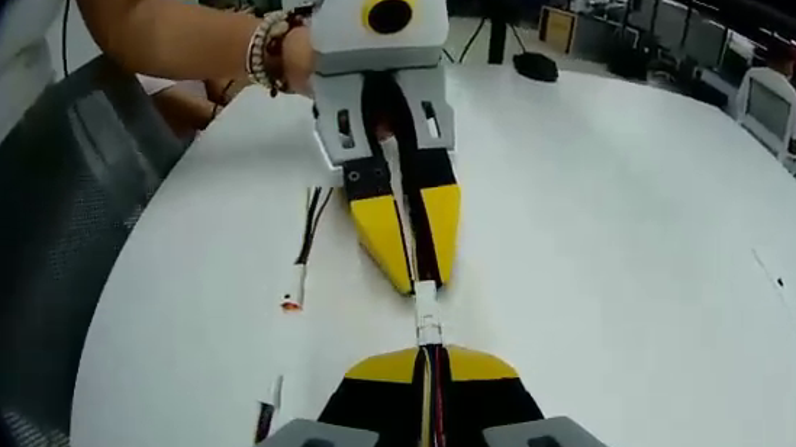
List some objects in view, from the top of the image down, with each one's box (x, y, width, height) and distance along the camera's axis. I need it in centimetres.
beaded bracelet: [246, 6, 66, 91]; 18.7 cm
black computer mouse: [513, 52, 45, 31]; 42.8 cm

